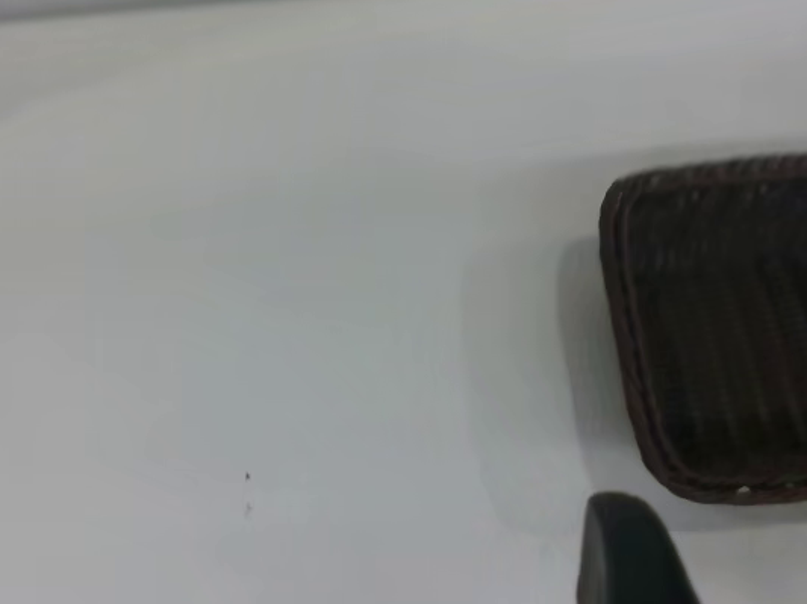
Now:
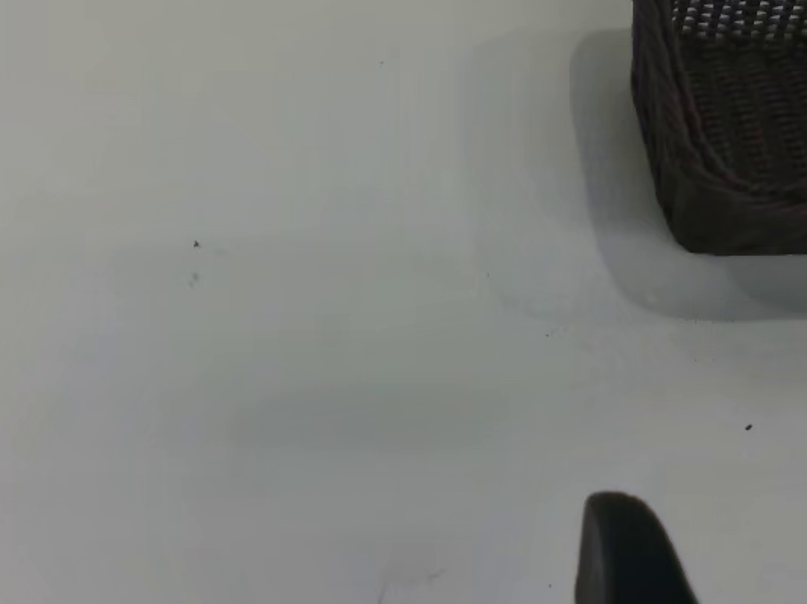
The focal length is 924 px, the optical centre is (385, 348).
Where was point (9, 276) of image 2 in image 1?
[94, 514]
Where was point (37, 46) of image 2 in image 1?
[94, 283]
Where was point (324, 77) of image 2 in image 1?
[344, 302]
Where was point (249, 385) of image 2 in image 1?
out of view
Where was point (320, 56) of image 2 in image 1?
[339, 280]
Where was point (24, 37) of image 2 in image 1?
[83, 274]
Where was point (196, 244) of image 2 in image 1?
[246, 477]
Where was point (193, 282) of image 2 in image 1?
[245, 511]
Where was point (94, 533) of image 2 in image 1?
out of view
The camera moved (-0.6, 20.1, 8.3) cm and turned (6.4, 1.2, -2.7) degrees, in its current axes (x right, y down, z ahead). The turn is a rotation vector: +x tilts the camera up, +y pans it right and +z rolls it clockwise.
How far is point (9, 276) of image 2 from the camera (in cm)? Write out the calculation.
In image 1: (94, 514)
Lens distortion: small
Without the rotation = (94, 514) rotated by (-6.4, -1.2, 2.7) degrees = (54, 610)
Disparity in y = 610 - 276 = 334 px
Pixels from centre = 610 - 348 = 262 px
Depth = (focal length * move down - pixels from centre * move ahead) / disparity = (924 * 20.1 - 262 * 8.3) / 334 = (18572.4 - 2174.6) / 334 = 16397.8 / 334 = 49.1 cm
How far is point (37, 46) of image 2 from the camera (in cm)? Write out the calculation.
In image 1: (94, 283)
Lens distortion: small
Without the rotation = (94, 283) rotated by (-6.4, -1.2, 2.7) degrees = (74, 372)
Disparity in y = 372 - 46 = 326 px
Pixels from centre = 372 - 348 = 24 px
Depth = (focal length * move down - pixels from centre * move ahead) / disparity = (924 * 20.1 - 24 * 8.3) / 326 = (18572.4 - 199.2) / 326 = 18373.2 / 326 = 56.4 cm
